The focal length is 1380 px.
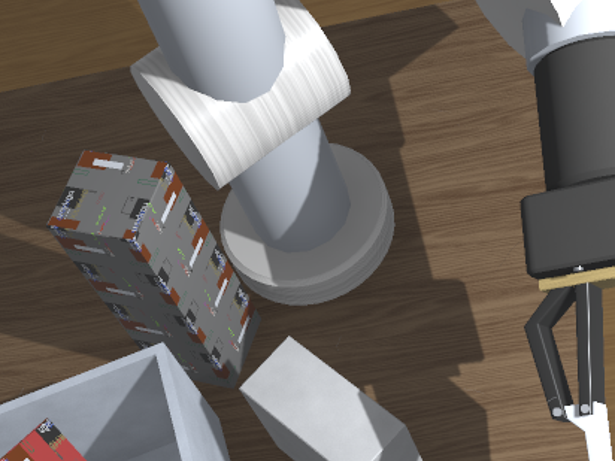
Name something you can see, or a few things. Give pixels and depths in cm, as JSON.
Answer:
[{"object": "box", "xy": [338, 434], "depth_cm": 87.1}]

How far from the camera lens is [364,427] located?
0.87m

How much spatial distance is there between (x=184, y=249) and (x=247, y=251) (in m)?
0.13

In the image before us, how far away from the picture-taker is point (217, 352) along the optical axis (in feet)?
3.23

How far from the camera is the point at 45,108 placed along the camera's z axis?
122.6 cm

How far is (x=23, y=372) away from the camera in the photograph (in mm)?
1079

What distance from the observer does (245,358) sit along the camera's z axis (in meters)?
1.03

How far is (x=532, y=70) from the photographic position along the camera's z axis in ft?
2.46

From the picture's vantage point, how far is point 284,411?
0.89 metres

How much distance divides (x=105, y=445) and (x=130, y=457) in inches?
1.18

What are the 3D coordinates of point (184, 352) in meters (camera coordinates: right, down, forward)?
(-0.088, 0.088, 0.990)

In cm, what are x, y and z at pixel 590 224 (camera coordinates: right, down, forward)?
(14.3, -0.3, 69.4)

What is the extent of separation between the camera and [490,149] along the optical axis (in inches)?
42.44
